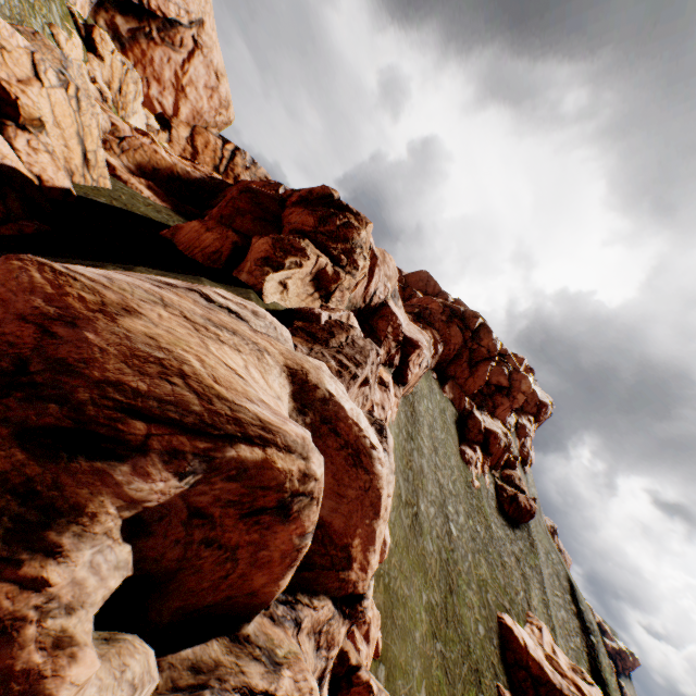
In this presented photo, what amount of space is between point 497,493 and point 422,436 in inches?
960

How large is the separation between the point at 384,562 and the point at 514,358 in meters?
59.2

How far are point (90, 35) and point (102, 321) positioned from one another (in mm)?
57489

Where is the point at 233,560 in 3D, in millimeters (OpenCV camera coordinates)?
(-1379, 2556, 4184)

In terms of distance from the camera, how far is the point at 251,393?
4.68 meters

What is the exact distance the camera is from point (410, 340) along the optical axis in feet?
101

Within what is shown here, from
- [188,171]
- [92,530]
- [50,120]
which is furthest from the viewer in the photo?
[188,171]

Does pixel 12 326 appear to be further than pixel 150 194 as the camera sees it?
No

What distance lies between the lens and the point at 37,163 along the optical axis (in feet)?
64.8

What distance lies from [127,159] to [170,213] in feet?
31.9

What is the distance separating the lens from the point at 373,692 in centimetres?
1341

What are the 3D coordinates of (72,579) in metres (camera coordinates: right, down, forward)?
(-2.15, 1.80, 2.71)

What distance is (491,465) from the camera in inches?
2186

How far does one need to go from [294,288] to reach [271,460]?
1289 cm

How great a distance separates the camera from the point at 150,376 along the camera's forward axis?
4020 millimetres

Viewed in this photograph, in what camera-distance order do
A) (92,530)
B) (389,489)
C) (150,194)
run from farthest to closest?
1. (150,194)
2. (389,489)
3. (92,530)

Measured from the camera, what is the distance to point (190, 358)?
14.7 ft

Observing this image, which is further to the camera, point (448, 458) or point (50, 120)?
point (448, 458)

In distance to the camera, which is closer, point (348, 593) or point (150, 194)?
point (348, 593)

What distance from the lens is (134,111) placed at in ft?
156

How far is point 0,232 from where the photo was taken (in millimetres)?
14609

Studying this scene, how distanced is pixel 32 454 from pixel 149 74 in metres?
71.7

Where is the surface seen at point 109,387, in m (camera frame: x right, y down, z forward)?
(-2.58, 0.43, 3.76)
